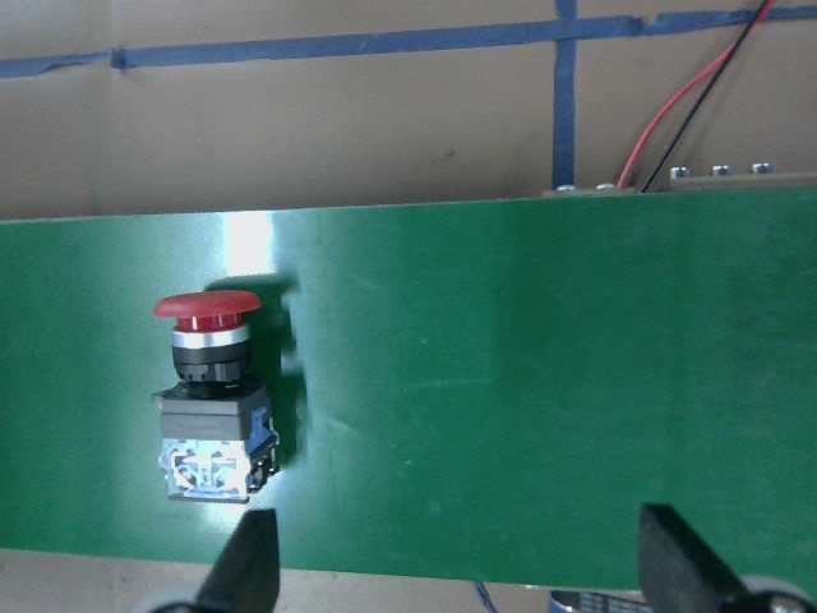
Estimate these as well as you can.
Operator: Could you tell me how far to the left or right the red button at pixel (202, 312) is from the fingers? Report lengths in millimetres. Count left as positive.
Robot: 91
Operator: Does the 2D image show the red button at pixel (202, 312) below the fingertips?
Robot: no
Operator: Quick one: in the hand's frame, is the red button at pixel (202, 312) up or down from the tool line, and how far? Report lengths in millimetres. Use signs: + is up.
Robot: 48
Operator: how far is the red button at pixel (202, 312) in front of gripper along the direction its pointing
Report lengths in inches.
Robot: 2.7
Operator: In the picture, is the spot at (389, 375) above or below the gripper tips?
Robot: above
